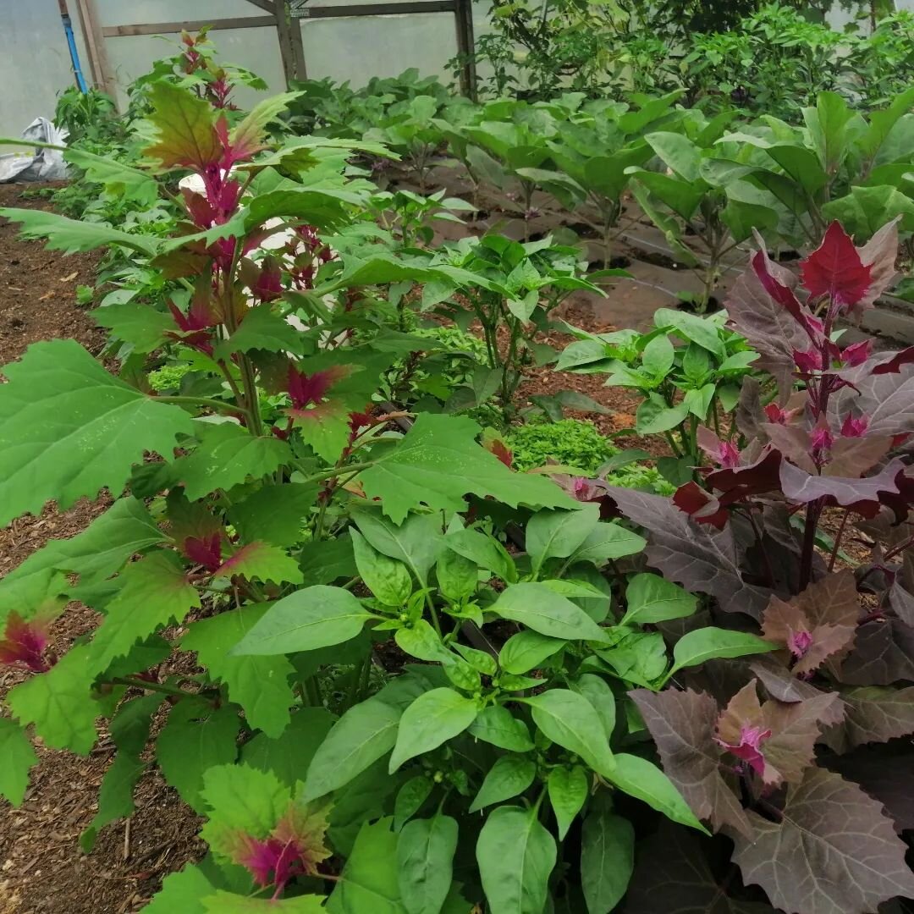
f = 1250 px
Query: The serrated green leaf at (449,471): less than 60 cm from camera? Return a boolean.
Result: False
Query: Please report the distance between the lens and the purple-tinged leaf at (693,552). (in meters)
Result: 0.819 m.
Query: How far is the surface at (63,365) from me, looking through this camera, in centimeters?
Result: 77.7 cm.
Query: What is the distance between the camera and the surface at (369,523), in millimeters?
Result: 822 mm.
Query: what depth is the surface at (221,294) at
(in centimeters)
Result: 84.7 cm.
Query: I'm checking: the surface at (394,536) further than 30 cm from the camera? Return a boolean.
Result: True
